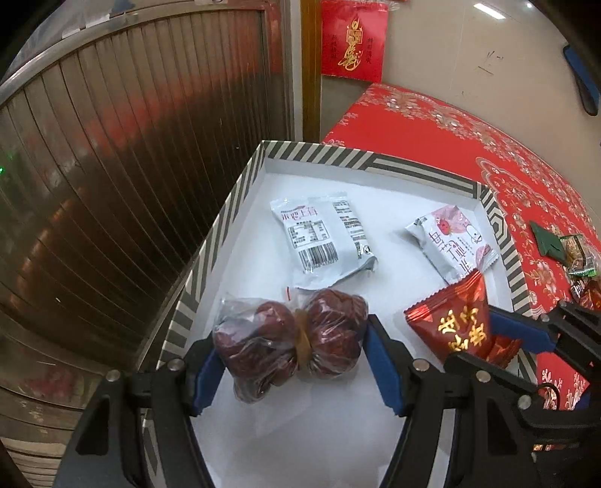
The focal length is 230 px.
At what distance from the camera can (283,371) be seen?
9.3 centimetres

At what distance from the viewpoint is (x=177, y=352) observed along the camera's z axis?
102mm

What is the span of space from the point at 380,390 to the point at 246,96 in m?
0.498

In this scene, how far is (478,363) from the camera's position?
0.070 meters

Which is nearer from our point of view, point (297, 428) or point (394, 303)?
point (297, 428)

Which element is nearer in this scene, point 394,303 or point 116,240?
point 394,303

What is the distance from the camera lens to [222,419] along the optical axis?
102 millimetres

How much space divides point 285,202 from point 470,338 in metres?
0.154

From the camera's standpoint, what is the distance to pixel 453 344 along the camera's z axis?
0.092m

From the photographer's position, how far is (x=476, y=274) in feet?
0.332

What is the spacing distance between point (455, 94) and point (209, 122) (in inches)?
24.74

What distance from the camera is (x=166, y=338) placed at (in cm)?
9.5

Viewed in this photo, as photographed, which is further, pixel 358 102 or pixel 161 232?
pixel 358 102

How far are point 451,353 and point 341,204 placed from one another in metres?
0.126

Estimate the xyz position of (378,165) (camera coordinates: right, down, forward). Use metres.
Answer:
(0.071, -0.081, 0.181)

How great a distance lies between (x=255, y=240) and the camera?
16.6 cm

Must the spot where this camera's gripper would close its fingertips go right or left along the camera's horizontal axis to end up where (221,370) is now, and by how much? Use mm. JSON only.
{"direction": "left", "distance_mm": 34}

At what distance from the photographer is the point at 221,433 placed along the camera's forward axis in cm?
9.7

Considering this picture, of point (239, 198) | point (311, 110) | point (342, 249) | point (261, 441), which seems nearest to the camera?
point (261, 441)

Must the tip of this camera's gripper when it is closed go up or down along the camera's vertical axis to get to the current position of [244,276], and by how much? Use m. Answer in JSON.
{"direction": "up", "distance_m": 0.022}

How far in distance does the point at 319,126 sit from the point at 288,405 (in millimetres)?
759

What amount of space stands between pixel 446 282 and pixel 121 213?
0.350m

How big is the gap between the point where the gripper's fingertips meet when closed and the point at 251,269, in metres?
0.047

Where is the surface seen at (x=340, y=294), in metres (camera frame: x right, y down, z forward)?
(0.020, 0.017, 0.102)

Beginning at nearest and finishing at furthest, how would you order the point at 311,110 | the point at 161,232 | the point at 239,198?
1. the point at 239,198
2. the point at 161,232
3. the point at 311,110

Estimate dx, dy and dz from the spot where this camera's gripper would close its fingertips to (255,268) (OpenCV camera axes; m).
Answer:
(-0.027, -0.027, 0.024)

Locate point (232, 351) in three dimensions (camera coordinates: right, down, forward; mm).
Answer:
(-26, 37, 83)
